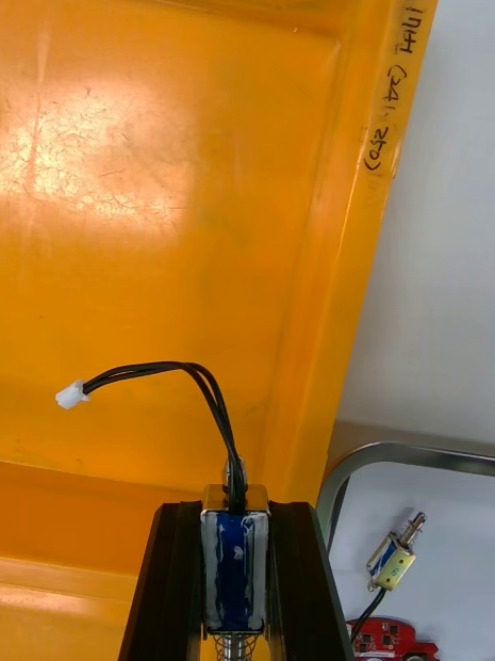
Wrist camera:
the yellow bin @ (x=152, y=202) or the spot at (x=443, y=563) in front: the yellow bin @ (x=152, y=202)
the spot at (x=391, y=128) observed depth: 15.6 cm
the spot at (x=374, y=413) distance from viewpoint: 25.8 cm
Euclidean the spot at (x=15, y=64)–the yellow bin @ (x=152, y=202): 9.7 cm
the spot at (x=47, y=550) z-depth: 20.5 cm
